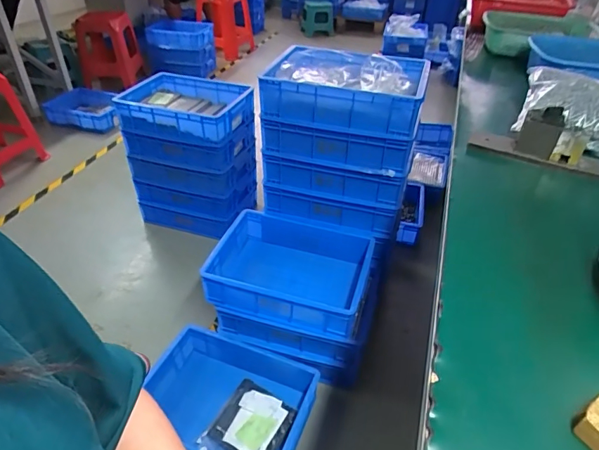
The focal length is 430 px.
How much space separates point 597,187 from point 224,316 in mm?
879

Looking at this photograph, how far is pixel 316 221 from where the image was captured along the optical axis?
1264 mm

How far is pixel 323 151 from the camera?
1.131 metres

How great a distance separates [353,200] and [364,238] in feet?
0.401

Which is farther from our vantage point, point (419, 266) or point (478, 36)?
point (419, 266)

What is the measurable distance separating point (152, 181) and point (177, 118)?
30.4 cm

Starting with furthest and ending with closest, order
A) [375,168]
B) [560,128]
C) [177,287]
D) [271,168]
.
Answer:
1. [177,287]
2. [271,168]
3. [375,168]
4. [560,128]

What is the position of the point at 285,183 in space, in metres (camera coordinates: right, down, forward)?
(-0.041, -0.119, 1.235)

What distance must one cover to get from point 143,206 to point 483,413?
1.556 m

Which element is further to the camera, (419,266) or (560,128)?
(419,266)

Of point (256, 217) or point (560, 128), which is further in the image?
point (256, 217)

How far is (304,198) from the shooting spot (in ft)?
4.075

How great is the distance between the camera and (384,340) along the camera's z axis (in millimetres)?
1369

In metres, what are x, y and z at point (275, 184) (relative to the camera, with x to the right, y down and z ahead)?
(-0.070, -0.116, 1.245)

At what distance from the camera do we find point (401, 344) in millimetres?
1339

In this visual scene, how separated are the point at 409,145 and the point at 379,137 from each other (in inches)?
2.97

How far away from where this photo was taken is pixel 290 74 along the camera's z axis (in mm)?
1147

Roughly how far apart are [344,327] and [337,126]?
49.5 cm

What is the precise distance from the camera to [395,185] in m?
1.117

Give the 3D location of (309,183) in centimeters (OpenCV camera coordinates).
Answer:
(2.9, -11.5, 121.3)

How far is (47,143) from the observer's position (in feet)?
7.178

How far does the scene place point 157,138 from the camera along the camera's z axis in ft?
4.840

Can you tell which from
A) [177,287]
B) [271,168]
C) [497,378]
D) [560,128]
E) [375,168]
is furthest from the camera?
[177,287]
